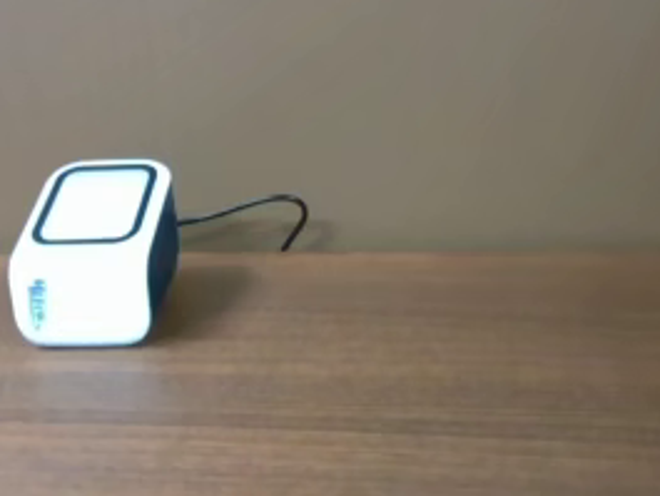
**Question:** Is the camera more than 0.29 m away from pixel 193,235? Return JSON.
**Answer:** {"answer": true}

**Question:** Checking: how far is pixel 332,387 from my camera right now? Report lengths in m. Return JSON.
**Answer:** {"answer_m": 0.467}

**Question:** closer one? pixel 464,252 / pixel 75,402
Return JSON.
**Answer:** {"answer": "pixel 75,402"}

